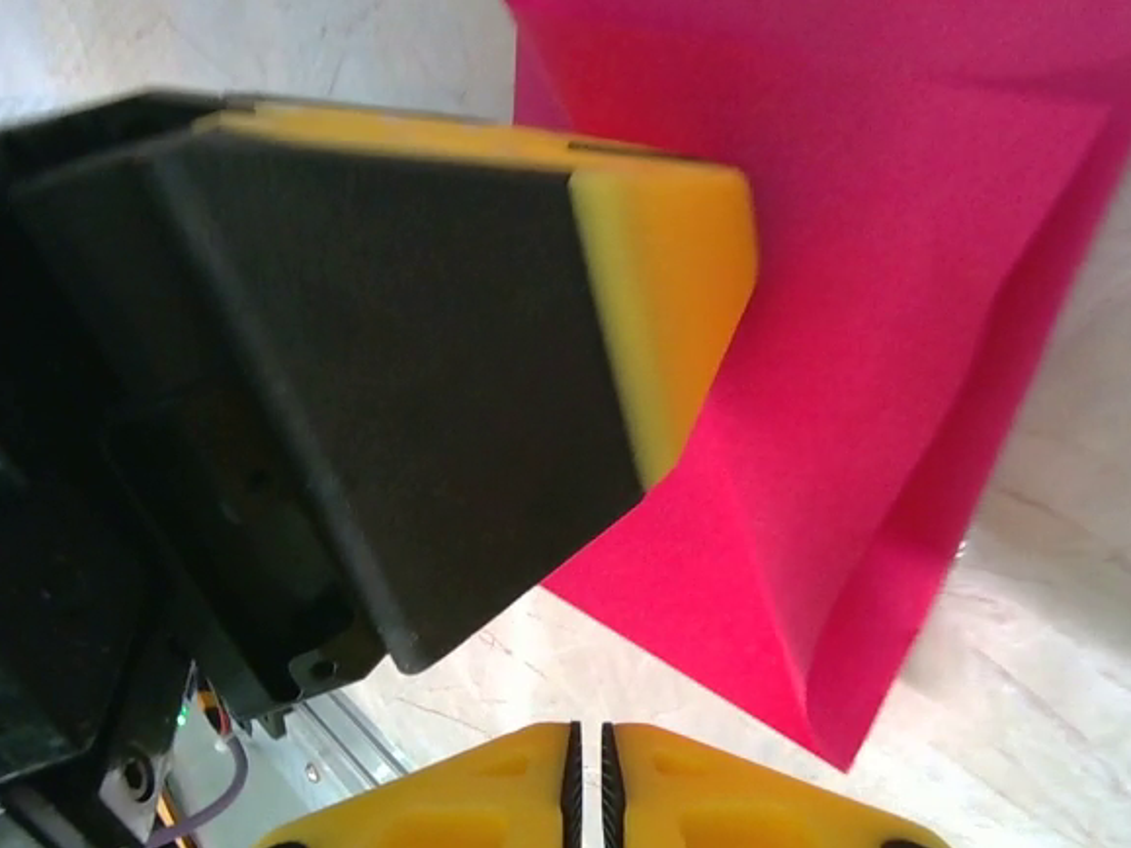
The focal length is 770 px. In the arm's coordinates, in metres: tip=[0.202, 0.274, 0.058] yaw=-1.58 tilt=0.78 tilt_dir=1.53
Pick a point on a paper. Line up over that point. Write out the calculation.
Paper: at (901, 294)
Going straight down, the gripper lands at: (806, 591)
Error right in the image ≈ 0.009 m
Error up in the image ≈ 0.050 m
Image right, in the arm's axes = (cos(yaw), sin(yaw)) = (cos(-1.58), sin(-1.58)) = (-0.009, -1.000)
Image up, in the arm's axes = (-sin(yaw), cos(yaw)) = (1.000, -0.009)
Move = error right × image right + error up × image up = 0.009 × (-0.009, -1.000) + 0.050 × (1.000, -0.009) = (0.050, -0.009) m
Target = tip + move = (0.202, 0.274) + (0.050, -0.009) = (0.252, 0.265) m
Length of the move = √(0.050² + (-0.009)²) = 0.051 m
Lined up already (within 0.02 m)? 0.051 ≥ 0.02, so no
